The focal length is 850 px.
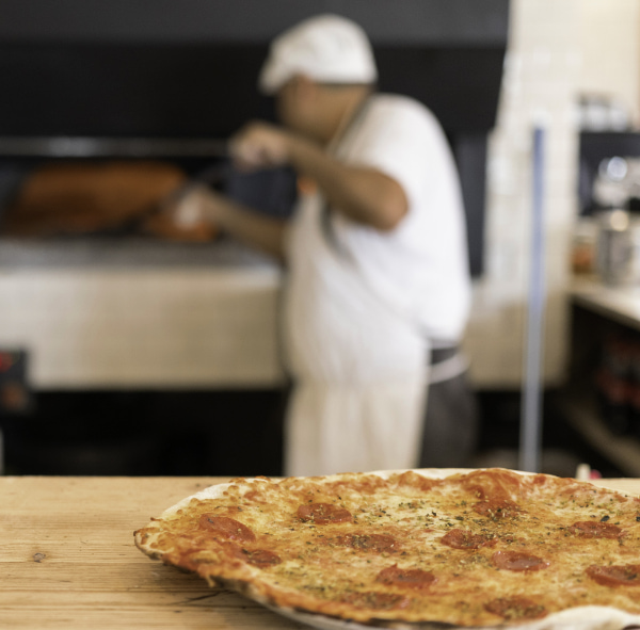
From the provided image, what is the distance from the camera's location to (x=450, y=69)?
2.40m

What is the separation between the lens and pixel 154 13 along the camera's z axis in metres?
2.33

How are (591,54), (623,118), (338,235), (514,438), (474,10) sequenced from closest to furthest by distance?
(338,235), (474,10), (514,438), (623,118), (591,54)

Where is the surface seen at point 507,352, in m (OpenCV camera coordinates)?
(0.60, 0.12, 2.70)

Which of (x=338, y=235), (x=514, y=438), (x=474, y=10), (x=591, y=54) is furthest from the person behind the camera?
(x=591, y=54)

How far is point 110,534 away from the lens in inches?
32.6

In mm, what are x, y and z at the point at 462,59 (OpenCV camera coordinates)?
(399, -718, 2373)

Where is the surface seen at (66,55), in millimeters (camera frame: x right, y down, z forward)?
(-711, -727, 2375)

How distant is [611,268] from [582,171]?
1.75m

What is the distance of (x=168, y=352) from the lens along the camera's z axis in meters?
2.65

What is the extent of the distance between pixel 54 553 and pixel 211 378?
189cm

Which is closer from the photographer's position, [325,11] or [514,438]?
[325,11]

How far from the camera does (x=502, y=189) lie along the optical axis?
2674 millimetres

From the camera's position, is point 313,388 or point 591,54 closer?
point 313,388

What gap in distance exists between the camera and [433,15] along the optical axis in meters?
2.33

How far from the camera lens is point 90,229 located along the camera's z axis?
2.67m

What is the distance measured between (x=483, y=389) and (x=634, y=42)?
3.70m

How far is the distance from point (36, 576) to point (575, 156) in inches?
93.0

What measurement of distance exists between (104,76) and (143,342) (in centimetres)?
80

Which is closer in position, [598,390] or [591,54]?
[598,390]

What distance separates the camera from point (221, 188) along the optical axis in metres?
2.71

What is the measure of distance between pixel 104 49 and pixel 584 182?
8.72 ft

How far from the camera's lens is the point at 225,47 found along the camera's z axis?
237 centimetres
